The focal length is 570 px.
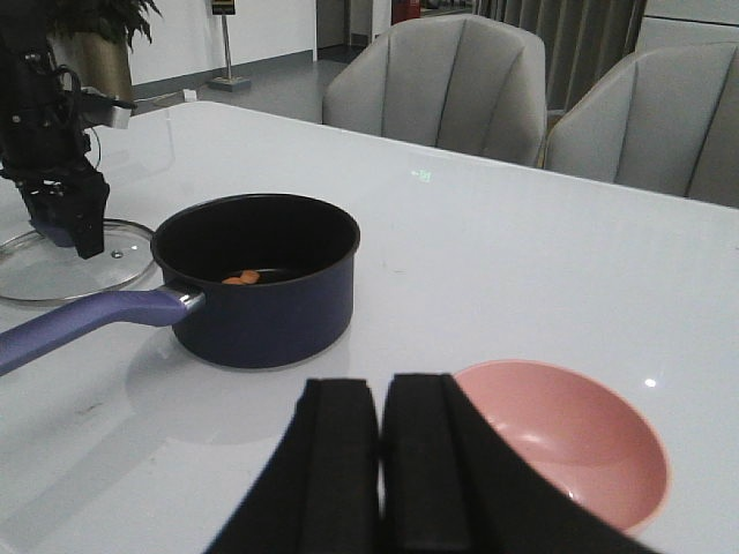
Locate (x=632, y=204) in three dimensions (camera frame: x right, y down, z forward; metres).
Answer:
(0.359, -0.080, 0.772)

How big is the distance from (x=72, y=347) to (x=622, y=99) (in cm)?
96.5

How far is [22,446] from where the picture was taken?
15.17 inches

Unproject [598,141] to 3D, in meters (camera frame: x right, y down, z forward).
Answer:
(0.420, -0.222, 1.035)

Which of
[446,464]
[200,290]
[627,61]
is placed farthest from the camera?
[627,61]

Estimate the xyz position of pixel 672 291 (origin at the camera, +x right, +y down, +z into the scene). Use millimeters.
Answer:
(311, 28, 582)

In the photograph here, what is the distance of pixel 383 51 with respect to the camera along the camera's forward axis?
1.227m

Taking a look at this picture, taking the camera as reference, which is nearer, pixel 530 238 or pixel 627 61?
pixel 530 238

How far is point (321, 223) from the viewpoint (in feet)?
1.782

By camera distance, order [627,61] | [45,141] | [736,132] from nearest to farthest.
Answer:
[45,141] → [736,132] → [627,61]

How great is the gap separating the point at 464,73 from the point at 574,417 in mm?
962

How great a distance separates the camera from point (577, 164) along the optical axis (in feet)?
3.410

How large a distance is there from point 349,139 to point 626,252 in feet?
1.682

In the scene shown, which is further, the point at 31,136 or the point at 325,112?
the point at 325,112

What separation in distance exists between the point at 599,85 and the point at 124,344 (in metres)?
0.924

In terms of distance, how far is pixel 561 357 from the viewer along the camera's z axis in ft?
1.586

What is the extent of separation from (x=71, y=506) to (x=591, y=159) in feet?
3.189

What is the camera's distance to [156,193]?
762 mm

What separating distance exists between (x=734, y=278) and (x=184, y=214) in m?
0.561

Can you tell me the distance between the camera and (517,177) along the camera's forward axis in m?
0.851

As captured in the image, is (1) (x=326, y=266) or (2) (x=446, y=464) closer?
(2) (x=446, y=464)

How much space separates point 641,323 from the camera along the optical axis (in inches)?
20.84

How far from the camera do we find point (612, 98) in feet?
3.361
